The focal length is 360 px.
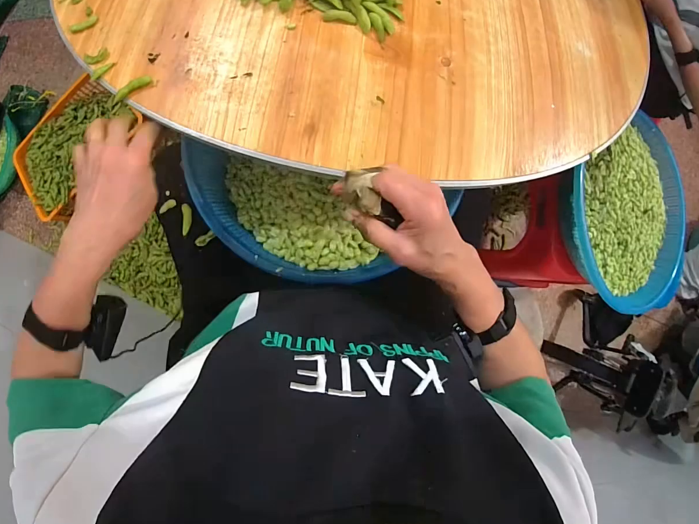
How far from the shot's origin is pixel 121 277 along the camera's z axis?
3.188ft

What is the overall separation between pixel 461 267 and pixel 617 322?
125.4 cm

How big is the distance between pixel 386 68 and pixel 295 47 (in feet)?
0.33

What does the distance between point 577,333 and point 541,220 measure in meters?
0.78

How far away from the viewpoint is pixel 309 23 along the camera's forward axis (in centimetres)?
33.1

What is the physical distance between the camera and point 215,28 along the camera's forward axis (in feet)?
1.05

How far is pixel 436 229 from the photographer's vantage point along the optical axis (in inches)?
11.14

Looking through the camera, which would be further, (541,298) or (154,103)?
(541,298)

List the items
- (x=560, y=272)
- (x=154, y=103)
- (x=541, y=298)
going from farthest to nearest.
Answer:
(x=541, y=298), (x=560, y=272), (x=154, y=103)

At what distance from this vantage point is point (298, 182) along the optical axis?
51.5 cm

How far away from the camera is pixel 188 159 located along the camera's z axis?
1.467ft

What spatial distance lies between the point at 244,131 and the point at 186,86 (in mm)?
88

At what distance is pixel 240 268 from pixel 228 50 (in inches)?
11.38

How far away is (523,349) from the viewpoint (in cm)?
34.0

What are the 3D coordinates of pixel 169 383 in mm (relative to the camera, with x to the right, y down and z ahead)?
(-124, 89, 220)

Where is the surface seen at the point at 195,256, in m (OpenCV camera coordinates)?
(-0.227, -0.007, 0.496)

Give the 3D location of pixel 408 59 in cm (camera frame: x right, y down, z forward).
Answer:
(7.3, -21.9, 34.6)

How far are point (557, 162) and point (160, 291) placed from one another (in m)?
1.02

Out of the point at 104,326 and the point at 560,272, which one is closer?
the point at 104,326

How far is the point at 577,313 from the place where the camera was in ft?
3.94

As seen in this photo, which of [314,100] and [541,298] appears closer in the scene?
[314,100]

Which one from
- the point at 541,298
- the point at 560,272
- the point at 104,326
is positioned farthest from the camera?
the point at 541,298

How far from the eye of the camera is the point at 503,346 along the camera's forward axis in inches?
13.45
